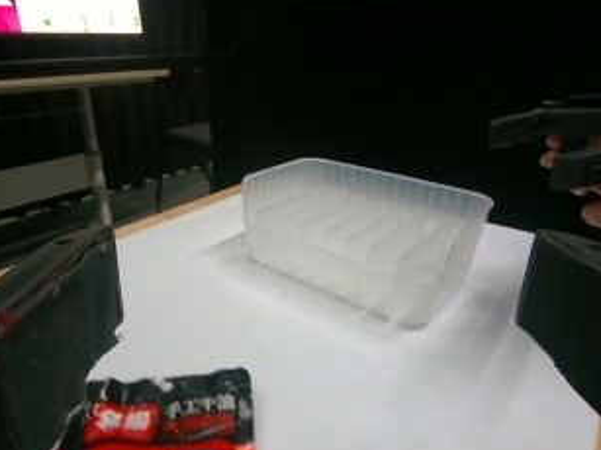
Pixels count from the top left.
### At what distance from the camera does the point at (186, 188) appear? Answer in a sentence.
The camera is separated from the point at (186, 188) by 100.9 inches.

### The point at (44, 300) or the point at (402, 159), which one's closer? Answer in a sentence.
Comparing the point at (402, 159) and the point at (44, 300), the smaller distance from the camera belongs to the point at (44, 300).

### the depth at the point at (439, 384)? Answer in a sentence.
Measured from the camera, the point at (439, 384) is 12.7 inches away.

